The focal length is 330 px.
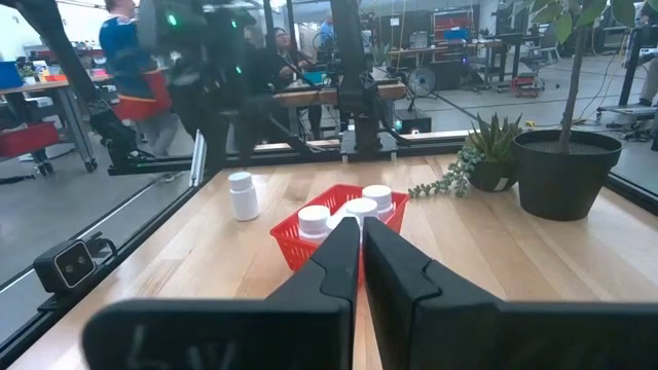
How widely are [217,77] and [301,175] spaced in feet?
1.004

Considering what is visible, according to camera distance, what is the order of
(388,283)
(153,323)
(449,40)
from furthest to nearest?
1. (449,40)
2. (388,283)
3. (153,323)

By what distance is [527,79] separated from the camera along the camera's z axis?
4094 millimetres

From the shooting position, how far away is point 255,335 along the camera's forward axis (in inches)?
1.40

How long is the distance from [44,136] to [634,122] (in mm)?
5736

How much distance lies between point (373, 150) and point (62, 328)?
0.589m

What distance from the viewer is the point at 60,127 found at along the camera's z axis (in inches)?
131.10

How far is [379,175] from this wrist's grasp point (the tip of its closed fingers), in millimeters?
559

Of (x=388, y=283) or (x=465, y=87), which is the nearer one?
(x=388, y=283)

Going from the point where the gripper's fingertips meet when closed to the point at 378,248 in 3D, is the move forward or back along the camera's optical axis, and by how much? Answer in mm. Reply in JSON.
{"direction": "back", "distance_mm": 29}

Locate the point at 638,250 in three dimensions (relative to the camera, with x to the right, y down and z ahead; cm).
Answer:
(35.0, 7.4, 37.2)

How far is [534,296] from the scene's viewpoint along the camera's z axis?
32.3 cm

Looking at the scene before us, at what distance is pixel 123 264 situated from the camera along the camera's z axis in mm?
451

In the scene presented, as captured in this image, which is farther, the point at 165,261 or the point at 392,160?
the point at 392,160

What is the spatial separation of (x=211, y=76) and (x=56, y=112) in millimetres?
3822

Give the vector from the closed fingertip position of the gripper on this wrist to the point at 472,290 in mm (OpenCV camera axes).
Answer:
(16, 1, -49)

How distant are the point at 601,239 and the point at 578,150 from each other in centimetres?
11.9

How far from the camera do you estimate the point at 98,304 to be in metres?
0.377

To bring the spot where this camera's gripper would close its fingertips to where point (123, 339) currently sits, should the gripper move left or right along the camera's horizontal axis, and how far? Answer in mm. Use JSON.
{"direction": "left", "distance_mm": 33}

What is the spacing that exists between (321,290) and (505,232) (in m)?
0.437

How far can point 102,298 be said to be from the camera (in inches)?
15.22

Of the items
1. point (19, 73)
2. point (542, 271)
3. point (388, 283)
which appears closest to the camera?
point (388, 283)

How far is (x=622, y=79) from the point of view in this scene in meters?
3.620

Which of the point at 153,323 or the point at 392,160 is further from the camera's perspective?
the point at 392,160

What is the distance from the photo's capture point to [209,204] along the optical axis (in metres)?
0.614

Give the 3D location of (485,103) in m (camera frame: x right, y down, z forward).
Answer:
(1.722, -0.893, 3.630)

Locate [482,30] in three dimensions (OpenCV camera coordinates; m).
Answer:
(1.801, -1.804, 3.860)
